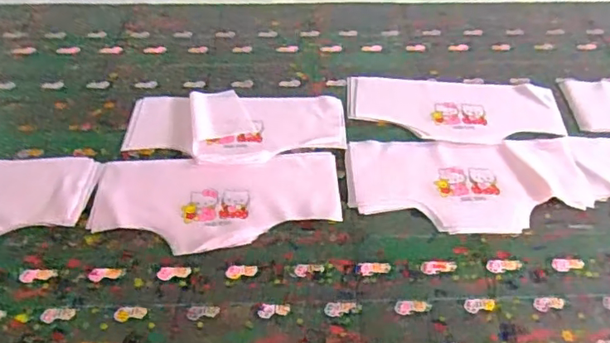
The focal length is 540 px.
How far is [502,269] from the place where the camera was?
2.053ft

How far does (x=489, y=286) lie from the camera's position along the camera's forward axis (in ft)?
1.998

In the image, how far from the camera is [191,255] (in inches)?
24.92

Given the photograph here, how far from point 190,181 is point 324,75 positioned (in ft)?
1.029

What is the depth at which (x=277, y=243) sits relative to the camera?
647 millimetres

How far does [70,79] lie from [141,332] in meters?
0.532

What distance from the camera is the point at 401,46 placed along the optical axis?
97.6cm

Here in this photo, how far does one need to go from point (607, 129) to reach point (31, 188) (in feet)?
2.697

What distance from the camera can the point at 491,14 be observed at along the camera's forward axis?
1063 mm

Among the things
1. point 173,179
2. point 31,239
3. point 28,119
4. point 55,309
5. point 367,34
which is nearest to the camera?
point 55,309

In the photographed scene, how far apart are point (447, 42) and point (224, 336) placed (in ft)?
2.254

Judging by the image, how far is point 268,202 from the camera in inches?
27.18

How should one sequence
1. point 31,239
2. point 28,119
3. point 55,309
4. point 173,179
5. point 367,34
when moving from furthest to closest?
point 367,34 → point 28,119 → point 173,179 → point 31,239 → point 55,309

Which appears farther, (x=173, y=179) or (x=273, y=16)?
(x=273, y=16)

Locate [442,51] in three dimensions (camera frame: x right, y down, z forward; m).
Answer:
(0.248, -0.216, 0.970)

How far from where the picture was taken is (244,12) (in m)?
1.078

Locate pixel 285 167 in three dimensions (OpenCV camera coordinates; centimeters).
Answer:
(-2.7, -0.5, 73.8)

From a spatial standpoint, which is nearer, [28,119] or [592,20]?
[28,119]

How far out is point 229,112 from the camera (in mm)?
824

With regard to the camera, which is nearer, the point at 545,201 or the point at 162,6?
the point at 545,201

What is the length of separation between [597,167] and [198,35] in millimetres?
715

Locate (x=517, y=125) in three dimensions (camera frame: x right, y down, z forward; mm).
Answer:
(319, -69, 806)

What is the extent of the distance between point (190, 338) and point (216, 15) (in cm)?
70.4
